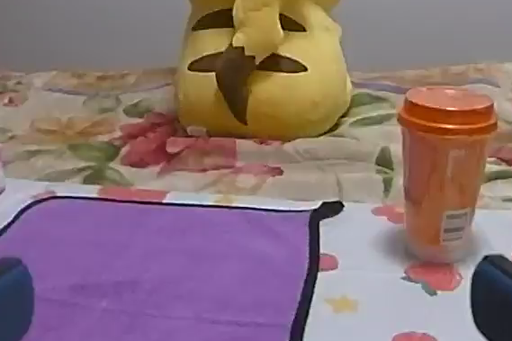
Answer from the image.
1. Suppose the robot wants the orange cup dead centre in its view. Should it rotate the camera right or left?
right
2. If the orange cup is the target, which direction of camera turn would worsen the aim, left or right?
left
